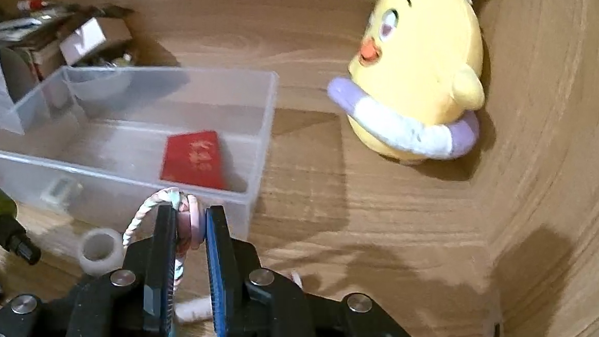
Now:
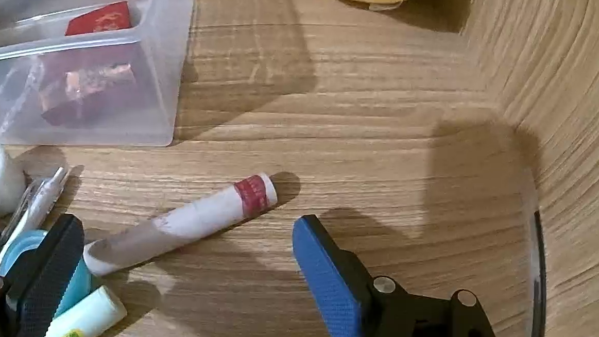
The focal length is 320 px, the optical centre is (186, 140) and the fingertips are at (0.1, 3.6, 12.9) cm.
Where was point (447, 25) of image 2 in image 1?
[460, 173]
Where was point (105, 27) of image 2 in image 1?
[199, 156]
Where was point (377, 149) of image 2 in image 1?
[380, 275]
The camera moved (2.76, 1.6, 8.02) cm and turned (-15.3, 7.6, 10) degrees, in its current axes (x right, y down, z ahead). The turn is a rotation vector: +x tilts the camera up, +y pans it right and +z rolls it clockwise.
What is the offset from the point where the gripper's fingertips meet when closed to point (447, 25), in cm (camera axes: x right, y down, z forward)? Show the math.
Match in image 1: (460, 173)
Lens distortion: too large to triangulate
Depth by eye ~ 18.8 cm
Right of the camera ~ 22.0 cm
Down from the camera ~ -9.7 cm
From the fingertips = (right, down, depth) - fingertips = (22.0, -9.7, 18.8) - (0.1, 3.6, 12.9) = (21.9, -13.3, 5.9) cm
Between the fingers? no
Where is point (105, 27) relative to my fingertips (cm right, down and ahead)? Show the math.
Match in image 1: (199, 156)
Lens distortion: too large to triangulate
Depth by eye ~ 22.3 cm
Right of the camera ~ -6.1 cm
Down from the camera ~ -8.4 cm
From the fingertips = (right, down, depth) - fingertips = (-6.1, -8.4, 22.3) - (0.1, 3.6, 12.9) = (-6.2, -12.0, 9.4) cm
Between the fingers? no
